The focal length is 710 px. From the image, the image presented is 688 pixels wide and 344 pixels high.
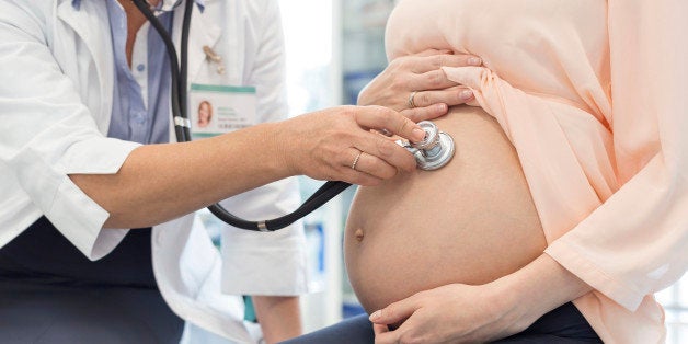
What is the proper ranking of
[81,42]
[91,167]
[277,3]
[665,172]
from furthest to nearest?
1. [277,3]
2. [81,42]
3. [91,167]
4. [665,172]

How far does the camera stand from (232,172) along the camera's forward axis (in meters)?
1.12

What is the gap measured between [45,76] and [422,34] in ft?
2.19

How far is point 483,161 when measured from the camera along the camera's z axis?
1058 millimetres

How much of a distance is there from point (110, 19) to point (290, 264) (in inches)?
25.4

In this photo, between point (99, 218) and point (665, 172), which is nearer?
point (665, 172)

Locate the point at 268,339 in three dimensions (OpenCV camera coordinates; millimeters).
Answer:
(-172, 383, 1621)

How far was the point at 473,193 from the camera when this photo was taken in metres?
1.03

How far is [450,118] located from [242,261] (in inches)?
26.3

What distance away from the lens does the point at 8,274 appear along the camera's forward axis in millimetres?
1389

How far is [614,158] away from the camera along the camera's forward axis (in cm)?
106

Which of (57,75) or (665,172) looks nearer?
(665,172)

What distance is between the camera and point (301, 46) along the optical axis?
3.96 metres

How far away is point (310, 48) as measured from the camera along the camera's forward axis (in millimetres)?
3941

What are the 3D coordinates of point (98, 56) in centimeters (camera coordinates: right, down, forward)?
(-48, -22, 137)

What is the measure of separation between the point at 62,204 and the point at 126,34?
0.41m

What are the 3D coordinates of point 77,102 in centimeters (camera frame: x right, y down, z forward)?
(-48, -12, 126)

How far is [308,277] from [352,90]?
1976mm

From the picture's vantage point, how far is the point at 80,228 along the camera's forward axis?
1.19 metres

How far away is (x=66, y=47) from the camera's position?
1.33 meters

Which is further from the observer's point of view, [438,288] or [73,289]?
[73,289]

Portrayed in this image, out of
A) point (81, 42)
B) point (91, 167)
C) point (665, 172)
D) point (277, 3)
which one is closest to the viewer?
point (665, 172)

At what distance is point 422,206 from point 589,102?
0.29 m
